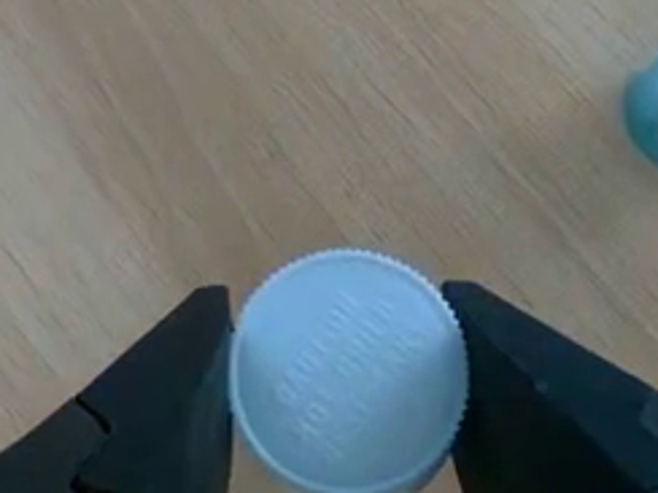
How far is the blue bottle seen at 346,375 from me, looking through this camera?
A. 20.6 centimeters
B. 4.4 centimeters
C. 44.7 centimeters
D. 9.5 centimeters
D
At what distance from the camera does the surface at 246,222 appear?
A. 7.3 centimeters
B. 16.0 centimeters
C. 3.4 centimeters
B
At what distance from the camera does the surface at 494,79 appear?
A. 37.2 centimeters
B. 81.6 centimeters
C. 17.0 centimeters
C
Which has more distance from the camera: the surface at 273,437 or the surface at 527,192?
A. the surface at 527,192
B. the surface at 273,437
A
